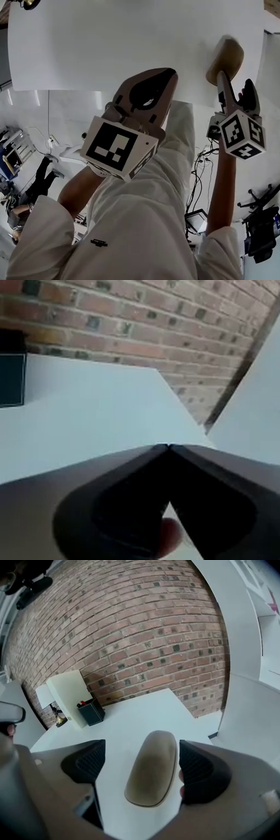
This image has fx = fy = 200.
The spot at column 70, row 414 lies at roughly 412 mm from the camera.
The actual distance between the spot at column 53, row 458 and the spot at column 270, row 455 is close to 890 mm.
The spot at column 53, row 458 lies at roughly 334 mm from the camera.
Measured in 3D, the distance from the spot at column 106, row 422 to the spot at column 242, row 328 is 718 mm.
